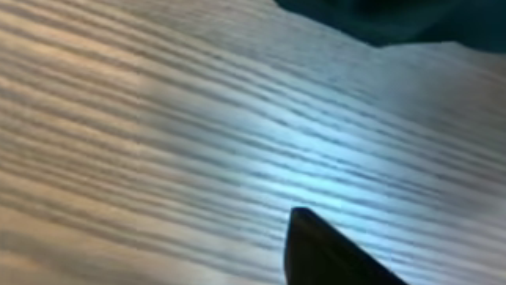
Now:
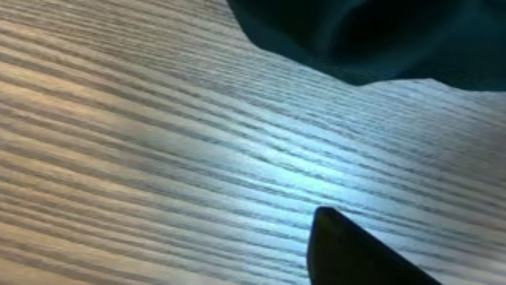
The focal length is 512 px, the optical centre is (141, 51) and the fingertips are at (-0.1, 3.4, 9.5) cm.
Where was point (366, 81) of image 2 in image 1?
[387, 42]
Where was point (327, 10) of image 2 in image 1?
out of view
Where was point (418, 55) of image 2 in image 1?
[441, 12]
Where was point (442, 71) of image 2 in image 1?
[464, 33]
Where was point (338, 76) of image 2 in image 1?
[359, 36]
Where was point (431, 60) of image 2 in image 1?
[453, 19]
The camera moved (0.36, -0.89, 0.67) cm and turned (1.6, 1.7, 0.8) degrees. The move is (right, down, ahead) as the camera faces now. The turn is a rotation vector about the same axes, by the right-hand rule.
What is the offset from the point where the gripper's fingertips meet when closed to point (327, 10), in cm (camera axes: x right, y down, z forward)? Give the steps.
In image 1: out of view, so can't triangulate
Depth by eye: about 15.9 cm
Right of the camera = (x - centre x) * depth / focal length = (327 - 141) * 15.9 / 512 = 5.8 cm
Down from the camera = (y - centre y) * depth / focal length = (10 - 51) * 15.9 / 512 = -1.3 cm
Offset = (right, down, depth) - fingertips = (5.8, -1.3, 15.9) - (-0.1, 3.4, 9.5) = (5.9, -4.7, 6.4) cm
Would the fingertips close on that exact spot? no
